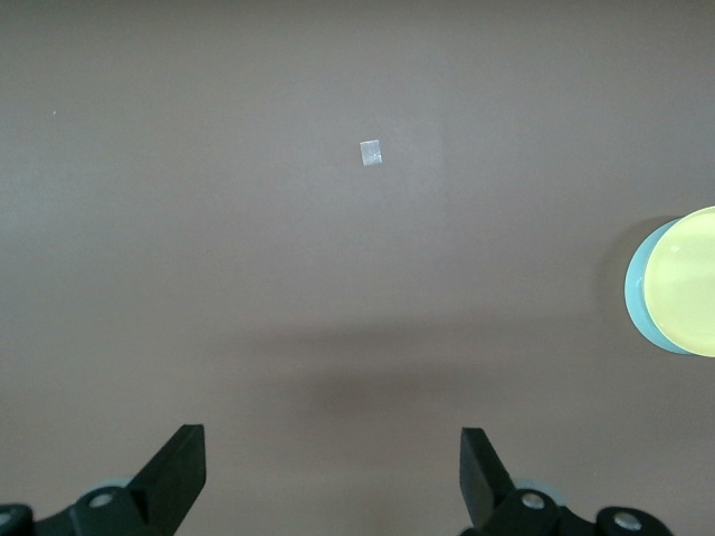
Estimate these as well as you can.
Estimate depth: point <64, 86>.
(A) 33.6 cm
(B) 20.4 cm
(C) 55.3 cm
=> (C)
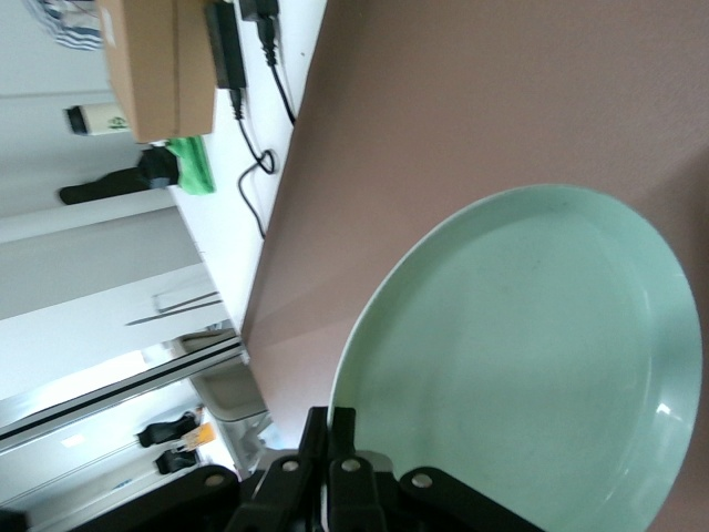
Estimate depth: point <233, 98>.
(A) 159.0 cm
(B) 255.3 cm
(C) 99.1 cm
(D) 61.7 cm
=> (D)
